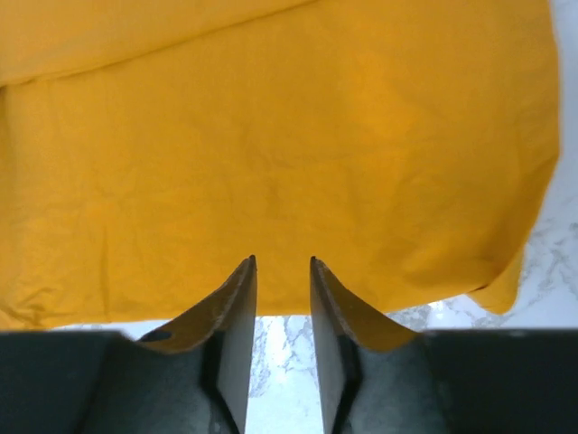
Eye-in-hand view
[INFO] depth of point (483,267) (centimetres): 19.9
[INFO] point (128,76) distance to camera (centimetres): 27.0
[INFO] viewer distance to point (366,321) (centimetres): 8.3
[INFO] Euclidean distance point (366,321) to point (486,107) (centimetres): 18.4
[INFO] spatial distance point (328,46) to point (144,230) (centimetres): 19.2
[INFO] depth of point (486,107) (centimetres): 20.8
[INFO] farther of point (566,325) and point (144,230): point (144,230)
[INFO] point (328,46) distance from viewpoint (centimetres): 23.4
